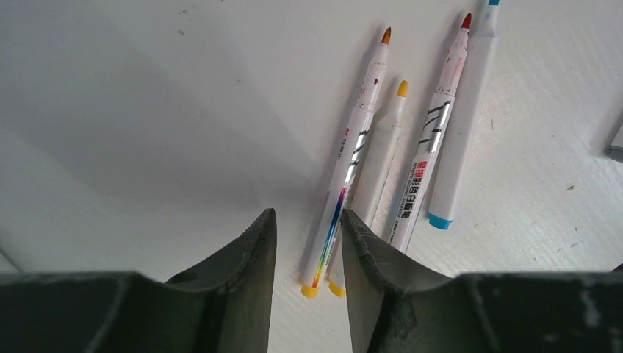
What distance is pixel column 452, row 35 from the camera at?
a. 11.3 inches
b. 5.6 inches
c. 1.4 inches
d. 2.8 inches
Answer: b
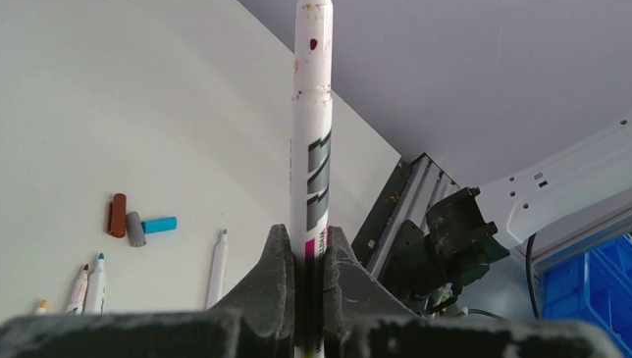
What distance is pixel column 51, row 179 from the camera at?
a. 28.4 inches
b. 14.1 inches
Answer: b
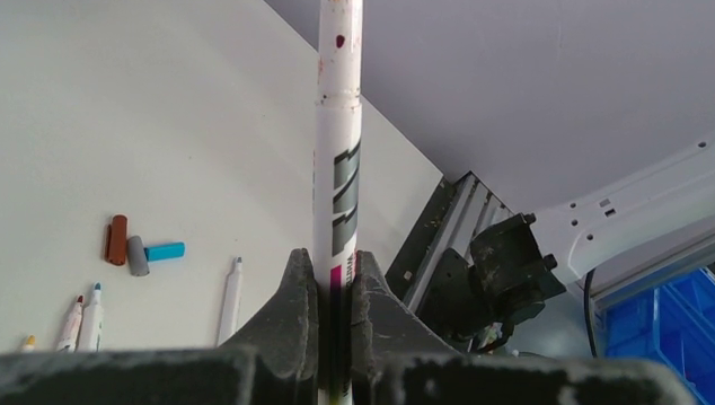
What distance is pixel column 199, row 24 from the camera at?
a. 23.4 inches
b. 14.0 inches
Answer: a
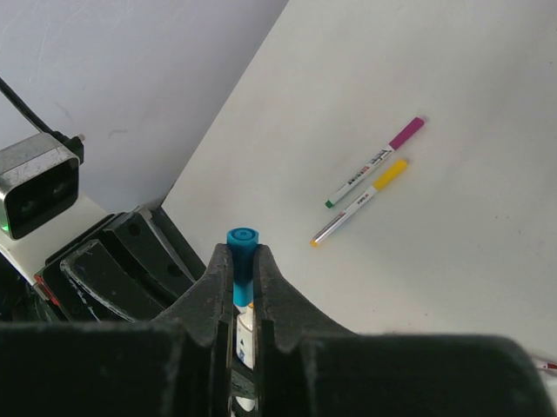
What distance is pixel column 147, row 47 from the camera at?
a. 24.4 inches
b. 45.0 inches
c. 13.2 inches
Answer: a
